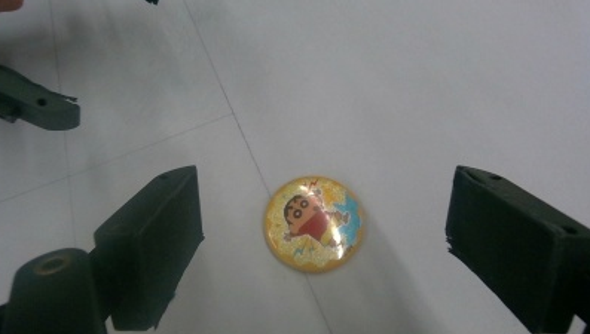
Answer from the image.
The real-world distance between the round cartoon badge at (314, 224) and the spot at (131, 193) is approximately nine centimetres.
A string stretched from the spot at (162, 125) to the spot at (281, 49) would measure nine centimetres.
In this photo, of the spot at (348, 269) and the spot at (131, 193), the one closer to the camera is the spot at (348, 269).
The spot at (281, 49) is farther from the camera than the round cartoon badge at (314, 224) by six centimetres.
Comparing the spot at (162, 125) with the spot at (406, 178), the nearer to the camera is the spot at (406, 178).
